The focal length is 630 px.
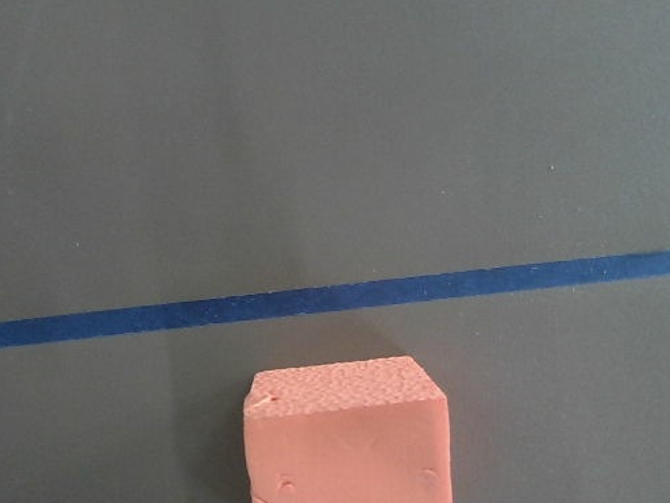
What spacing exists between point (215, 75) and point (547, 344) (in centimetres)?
16.5

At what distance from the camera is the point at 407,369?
223mm

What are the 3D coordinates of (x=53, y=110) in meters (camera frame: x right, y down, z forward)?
(-0.106, -0.053, 0.233)

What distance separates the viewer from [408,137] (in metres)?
0.24

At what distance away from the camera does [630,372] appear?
24.9cm

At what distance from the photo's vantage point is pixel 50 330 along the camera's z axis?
0.770ft

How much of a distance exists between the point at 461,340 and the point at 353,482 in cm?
8.0

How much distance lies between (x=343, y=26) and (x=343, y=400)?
14.0 centimetres

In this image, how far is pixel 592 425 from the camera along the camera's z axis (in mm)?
249

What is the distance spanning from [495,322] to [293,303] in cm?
7.8

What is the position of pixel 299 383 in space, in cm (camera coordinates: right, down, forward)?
(-1.2, 4.5, 21.7)

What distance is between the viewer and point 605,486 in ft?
0.82

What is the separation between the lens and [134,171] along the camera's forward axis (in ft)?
0.77

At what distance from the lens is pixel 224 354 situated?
9.41 inches

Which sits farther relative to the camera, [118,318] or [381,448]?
[118,318]

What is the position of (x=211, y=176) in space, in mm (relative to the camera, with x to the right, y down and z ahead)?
(-47, -29, 237)

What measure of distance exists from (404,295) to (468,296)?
2.5cm

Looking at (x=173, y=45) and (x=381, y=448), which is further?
(x=173, y=45)

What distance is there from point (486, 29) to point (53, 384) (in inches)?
8.42

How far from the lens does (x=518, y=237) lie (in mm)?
245
